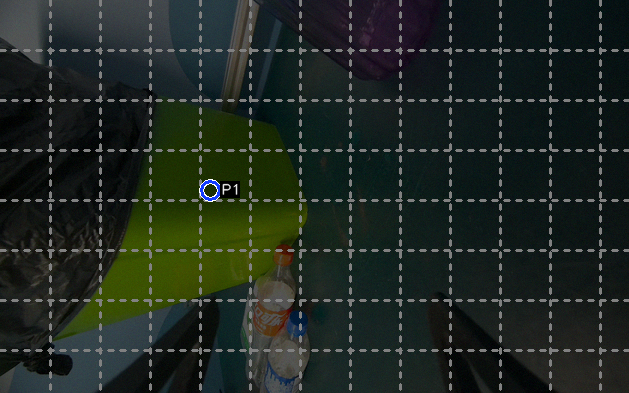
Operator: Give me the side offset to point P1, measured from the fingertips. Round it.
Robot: 13 cm to the left
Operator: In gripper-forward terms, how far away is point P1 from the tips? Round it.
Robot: 18 cm
